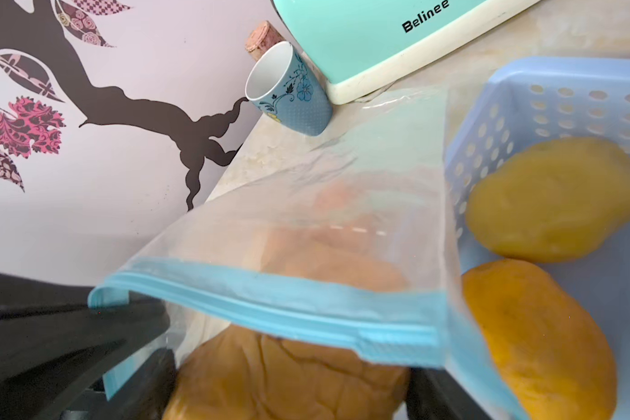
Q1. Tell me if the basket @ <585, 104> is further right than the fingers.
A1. Yes.

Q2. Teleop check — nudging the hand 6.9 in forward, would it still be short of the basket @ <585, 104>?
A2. No.

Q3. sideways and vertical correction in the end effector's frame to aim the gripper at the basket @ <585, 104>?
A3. Right by 6.9 in, up by 1.9 in.

